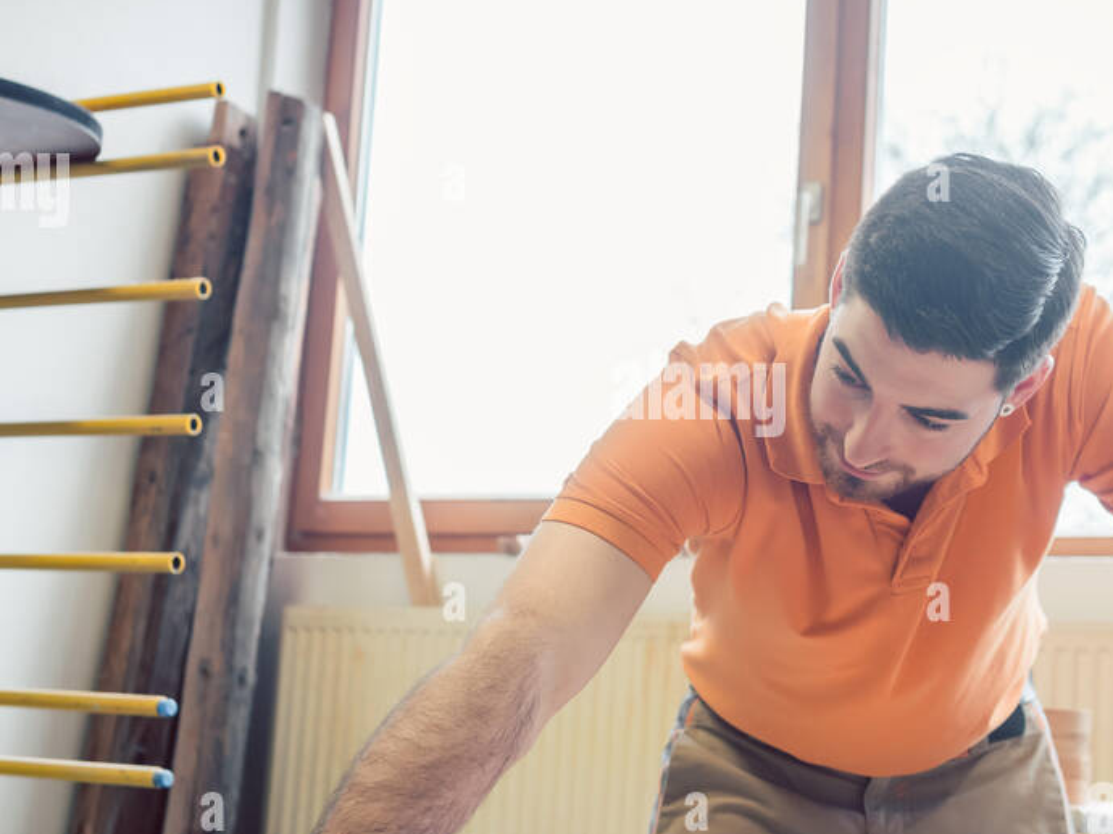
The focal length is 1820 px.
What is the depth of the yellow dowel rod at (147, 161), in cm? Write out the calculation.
Edges: (69, 172), (226, 155)
True span ≈ 26.2 cm
Span in the image = sqrt((226 - 69)^2 + (172 - 155)^2) = 158 px
Depth = focal length * true span / span in the image = 1820 * 26.2 / 158 = 301.8 cm
